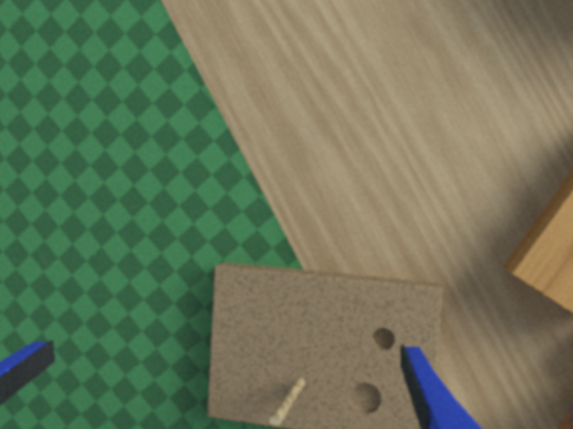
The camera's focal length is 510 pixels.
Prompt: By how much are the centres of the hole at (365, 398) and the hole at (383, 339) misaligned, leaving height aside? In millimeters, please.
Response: 32

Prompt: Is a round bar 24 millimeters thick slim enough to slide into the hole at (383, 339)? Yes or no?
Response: no

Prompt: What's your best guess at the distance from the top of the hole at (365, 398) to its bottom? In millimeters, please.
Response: 4

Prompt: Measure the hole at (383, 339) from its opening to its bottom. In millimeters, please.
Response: 5

